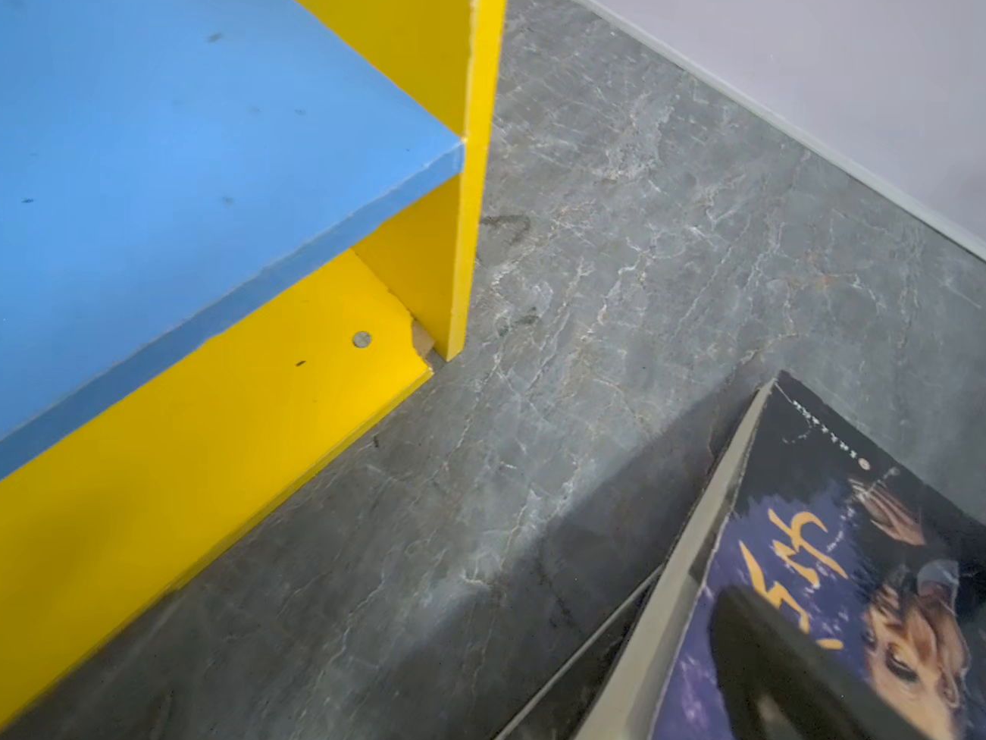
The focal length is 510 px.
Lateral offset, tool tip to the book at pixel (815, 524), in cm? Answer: right by 15.3 cm
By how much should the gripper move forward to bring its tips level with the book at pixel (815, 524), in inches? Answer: 3.6 in
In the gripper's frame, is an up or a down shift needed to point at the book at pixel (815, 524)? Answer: down
